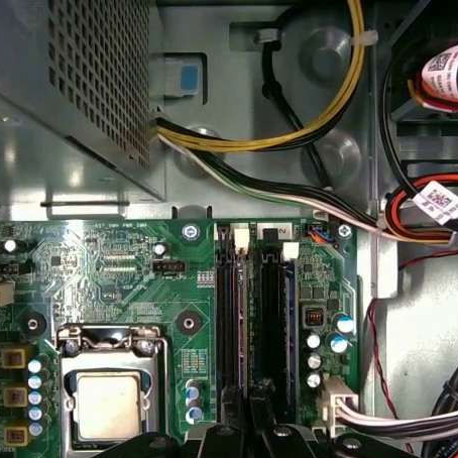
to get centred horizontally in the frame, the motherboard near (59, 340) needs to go right.
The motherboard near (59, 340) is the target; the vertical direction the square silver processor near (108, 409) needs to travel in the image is up.
